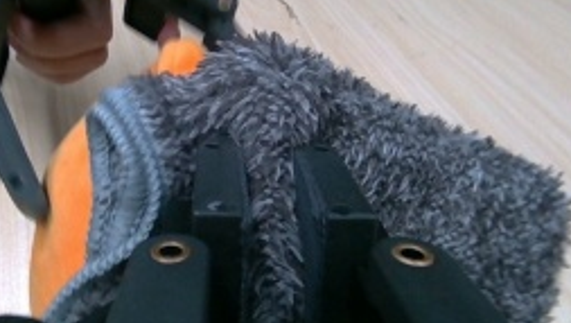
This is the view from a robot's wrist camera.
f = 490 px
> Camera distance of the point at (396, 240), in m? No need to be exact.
From the lens, the point at (396, 240) is about 0.08 metres away.
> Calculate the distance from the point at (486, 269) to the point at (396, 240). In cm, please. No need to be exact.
The estimated distance from the point at (396, 240) to the point at (486, 269) is 4 centimetres.
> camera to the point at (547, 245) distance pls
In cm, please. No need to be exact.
The point at (547, 245) sits 11 centimetres from the camera.
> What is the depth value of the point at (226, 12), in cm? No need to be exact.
From the viewpoint of this photo, the point at (226, 12) is 18 centimetres away.
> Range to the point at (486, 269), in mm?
The distance from the camera to the point at (486, 269) is 107 millimetres.
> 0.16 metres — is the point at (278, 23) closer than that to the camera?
no
